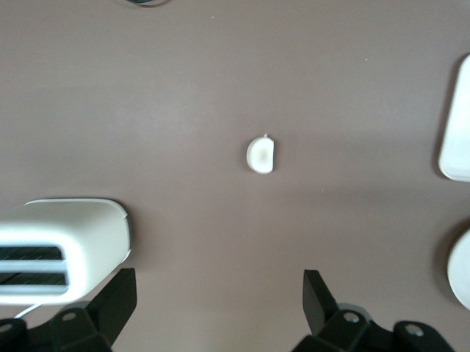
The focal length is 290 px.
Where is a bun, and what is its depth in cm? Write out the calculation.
Location: (261, 154)
Endpoints: (260, 136), (260, 173)
Span in pixels = 173 - 136 = 37 px
Actual span ≈ 6.7 cm
Depth = focal length · actual span / span in pixels = 290 · 6.7 / 37 = 52.5 cm
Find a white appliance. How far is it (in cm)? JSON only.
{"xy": [62, 246], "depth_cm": 41.7}
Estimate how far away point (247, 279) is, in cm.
57.2
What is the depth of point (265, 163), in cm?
52.2
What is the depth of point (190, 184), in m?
0.550
